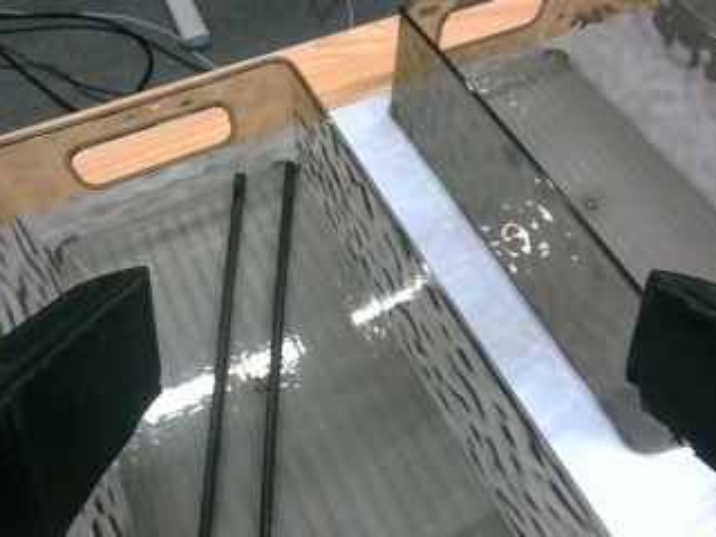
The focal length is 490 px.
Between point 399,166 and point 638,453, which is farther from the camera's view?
point 399,166

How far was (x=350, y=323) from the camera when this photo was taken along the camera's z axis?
0.257m

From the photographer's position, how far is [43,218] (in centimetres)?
25.1

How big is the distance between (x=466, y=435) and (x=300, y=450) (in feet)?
0.250

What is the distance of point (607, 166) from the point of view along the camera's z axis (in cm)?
31.8

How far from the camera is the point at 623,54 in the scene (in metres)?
0.326

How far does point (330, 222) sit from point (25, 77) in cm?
132.0

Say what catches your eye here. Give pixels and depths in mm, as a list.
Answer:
- black chopsticks (271, 370): 241 mm

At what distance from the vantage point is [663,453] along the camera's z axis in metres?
0.236

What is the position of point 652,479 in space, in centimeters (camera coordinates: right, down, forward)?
(13.8, 9.9, 23.0)

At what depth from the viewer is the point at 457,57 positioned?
334 mm

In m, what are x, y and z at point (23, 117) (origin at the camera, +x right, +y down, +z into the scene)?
(-0.808, -0.365, 1.144)

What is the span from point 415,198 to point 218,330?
14.0cm

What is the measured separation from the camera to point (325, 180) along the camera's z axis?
26.3 centimetres

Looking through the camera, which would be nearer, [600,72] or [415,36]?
[415,36]

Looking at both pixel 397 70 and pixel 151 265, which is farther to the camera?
pixel 397 70

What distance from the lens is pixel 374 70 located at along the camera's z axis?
38.2cm

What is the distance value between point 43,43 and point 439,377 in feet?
4.954
